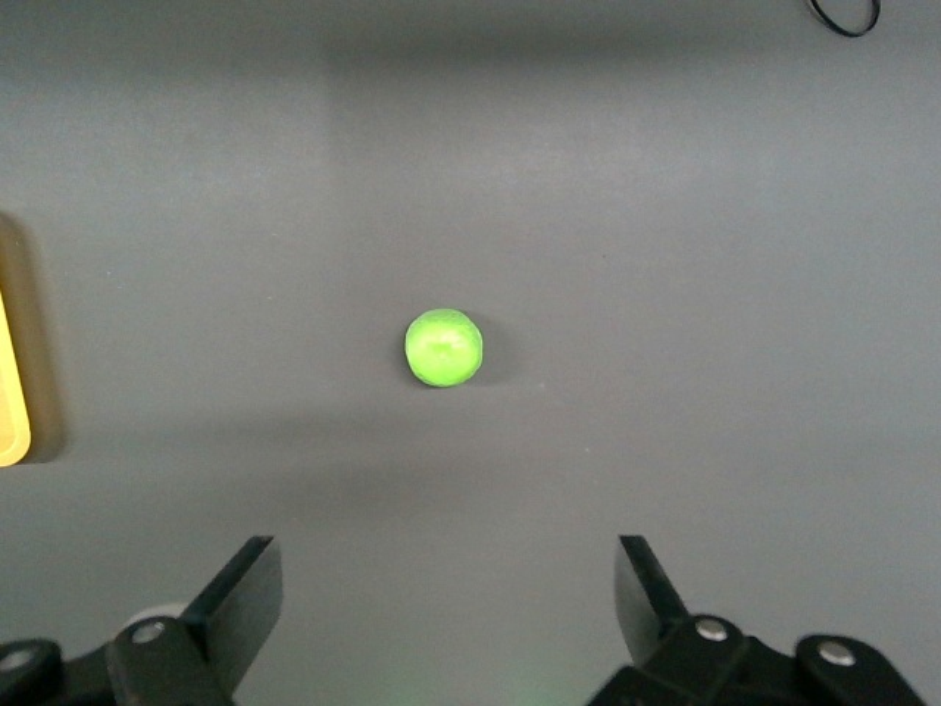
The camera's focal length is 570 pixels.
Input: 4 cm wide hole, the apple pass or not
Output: No
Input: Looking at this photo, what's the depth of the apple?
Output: Around 52.4 cm
